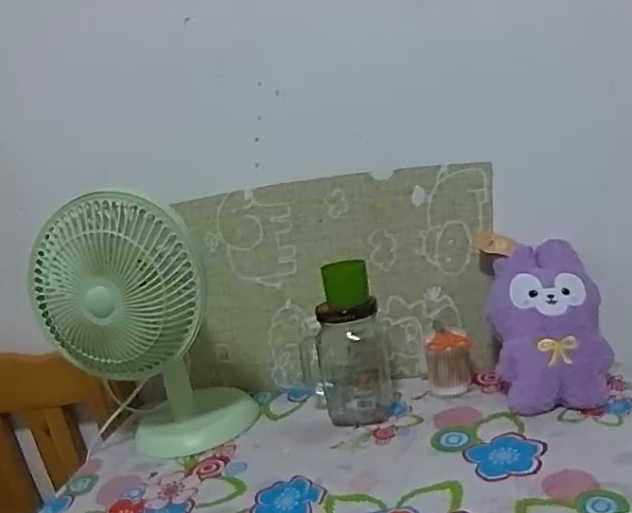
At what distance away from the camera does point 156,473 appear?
2.069 ft

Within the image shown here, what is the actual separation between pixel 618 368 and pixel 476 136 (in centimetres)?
37.1

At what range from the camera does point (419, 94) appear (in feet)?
2.357

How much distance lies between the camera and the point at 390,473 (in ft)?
1.757

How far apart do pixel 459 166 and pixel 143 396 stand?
1.888ft

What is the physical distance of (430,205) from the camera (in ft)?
2.423

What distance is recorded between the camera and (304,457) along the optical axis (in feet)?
1.975

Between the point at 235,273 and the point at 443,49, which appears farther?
the point at 235,273

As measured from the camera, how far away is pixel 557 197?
0.700 meters

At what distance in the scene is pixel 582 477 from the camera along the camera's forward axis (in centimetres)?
45.6

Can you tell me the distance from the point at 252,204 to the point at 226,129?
10.9 cm

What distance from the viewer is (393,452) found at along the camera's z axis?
578 millimetres

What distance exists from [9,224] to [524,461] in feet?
2.758

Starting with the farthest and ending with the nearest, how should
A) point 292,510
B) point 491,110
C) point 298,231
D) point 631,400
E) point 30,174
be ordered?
point 30,174
point 298,231
point 491,110
point 631,400
point 292,510

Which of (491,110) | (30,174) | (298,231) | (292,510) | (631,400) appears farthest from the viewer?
(30,174)

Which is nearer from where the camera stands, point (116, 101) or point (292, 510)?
point (292, 510)

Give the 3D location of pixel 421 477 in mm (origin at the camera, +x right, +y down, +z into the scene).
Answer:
(97, 209, 519)

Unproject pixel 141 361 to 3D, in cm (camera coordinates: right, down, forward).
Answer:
(-19.7, 10.6, 62.3)

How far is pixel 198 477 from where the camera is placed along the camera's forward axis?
60.3 centimetres

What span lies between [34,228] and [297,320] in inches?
18.08

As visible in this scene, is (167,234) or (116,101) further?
(116,101)

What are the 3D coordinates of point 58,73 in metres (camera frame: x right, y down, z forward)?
(-0.407, -0.297, 0.813)

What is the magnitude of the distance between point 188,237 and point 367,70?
311 mm
